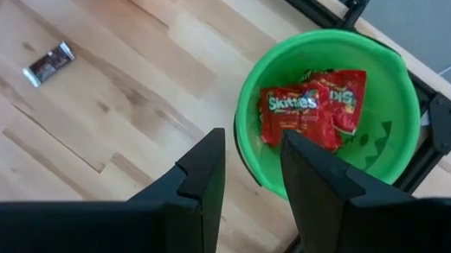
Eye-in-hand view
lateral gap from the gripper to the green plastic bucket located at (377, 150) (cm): 14.1 to the right
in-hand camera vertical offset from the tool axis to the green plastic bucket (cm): 10.1 down
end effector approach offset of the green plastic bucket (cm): 16.0
